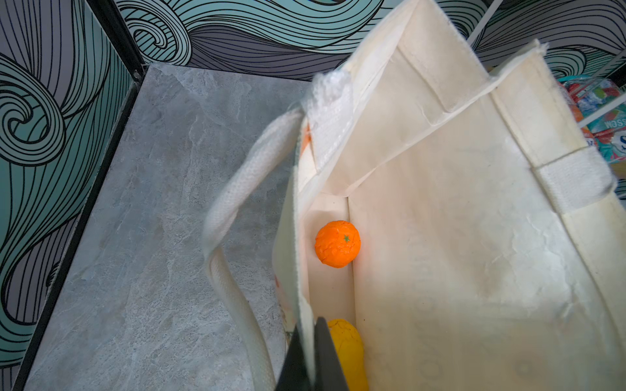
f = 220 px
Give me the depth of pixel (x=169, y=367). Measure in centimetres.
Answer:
Its depth is about 28.1 centimetres.
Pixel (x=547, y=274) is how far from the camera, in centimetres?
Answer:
17.7 centimetres from the camera.
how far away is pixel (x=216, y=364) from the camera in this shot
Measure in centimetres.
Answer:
Depth: 28.9 centimetres.
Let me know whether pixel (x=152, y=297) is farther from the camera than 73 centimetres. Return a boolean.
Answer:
false
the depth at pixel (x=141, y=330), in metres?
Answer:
The camera is 0.291 metres from pixel (x=141, y=330).
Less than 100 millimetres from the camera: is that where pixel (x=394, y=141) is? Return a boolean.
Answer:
false
